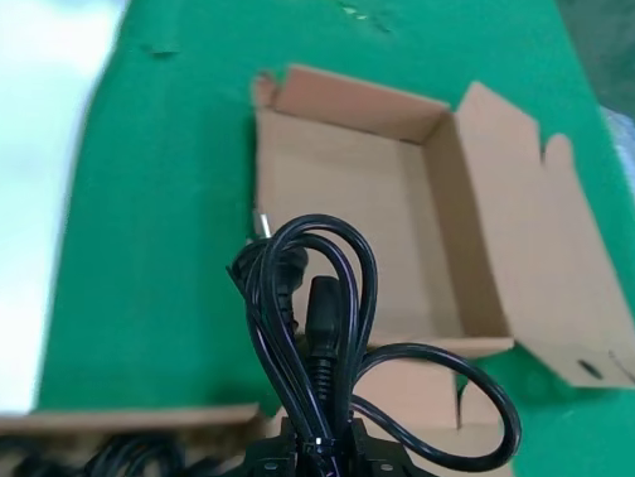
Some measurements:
Could you check which is nearer to the camera, the point at (291, 37) or the empty box at (368, 221)?
1. the point at (291, 37) 2. the empty box at (368, 221)
2

I'm trying to figure out if the point at (96, 192) or the point at (620, 28) is closer to the camera. Which?
1. the point at (96, 192) 2. the point at (620, 28)
1

Depth of the point at (486, 316) from the viewer?
1. 86.7 centimeters 2. 174.5 centimeters 3. 43.0 centimeters
3

What's the range from the camera to the point at (611, 141)?
1. 69.7 centimeters 2. 45.9 centimeters 3. 161.2 centimeters 4. 106.0 centimeters
1

So how far away from us is the point at (533, 133) in this picture?
1. 60.3 centimeters 2. 112.6 centimeters
1

Along the viewing direction, how far away is the point at (173, 206)?
1. 25.6 centimeters 2. 39.7 centimeters
2

